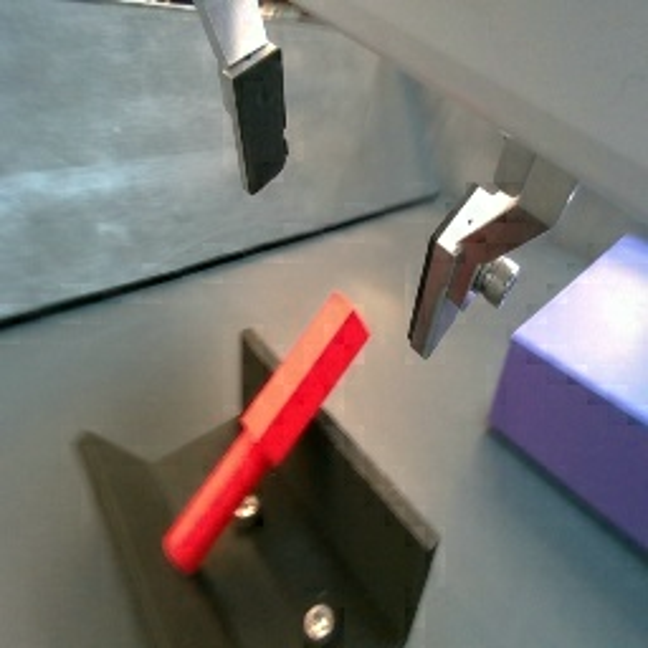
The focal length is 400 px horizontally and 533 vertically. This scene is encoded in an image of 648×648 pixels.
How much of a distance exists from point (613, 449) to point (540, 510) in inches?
1.67

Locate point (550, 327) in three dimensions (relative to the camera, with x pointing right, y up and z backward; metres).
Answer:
(0.137, -0.002, -0.231)

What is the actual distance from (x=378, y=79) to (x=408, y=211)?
15.5cm

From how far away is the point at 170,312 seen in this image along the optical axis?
11.78 inches

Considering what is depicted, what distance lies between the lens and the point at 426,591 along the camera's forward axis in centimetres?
17.3

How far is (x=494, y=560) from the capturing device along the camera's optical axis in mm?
187

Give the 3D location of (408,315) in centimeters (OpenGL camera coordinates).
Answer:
(7.8, 0.5, -33.5)

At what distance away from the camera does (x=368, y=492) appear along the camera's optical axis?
14.8cm

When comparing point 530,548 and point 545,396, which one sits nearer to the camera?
point 530,548

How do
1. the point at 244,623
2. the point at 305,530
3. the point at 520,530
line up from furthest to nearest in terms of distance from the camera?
1. the point at 520,530
2. the point at 305,530
3. the point at 244,623

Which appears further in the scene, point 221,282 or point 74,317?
point 221,282

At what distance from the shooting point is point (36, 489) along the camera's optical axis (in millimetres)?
186

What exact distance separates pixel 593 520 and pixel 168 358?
0.260 metres

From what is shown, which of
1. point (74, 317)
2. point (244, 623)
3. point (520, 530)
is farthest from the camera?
point (74, 317)

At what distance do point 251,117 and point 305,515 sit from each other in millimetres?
132

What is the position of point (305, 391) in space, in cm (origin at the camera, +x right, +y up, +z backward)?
(-0.5, -2.0, -15.4)

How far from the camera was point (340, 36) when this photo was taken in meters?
0.529

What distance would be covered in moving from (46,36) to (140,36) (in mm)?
77

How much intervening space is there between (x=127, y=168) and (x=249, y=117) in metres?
0.229

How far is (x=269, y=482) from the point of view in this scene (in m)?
0.195

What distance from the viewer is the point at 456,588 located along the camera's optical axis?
175 mm

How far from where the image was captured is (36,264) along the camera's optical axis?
27.7 cm

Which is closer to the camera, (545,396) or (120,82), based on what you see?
(545,396)
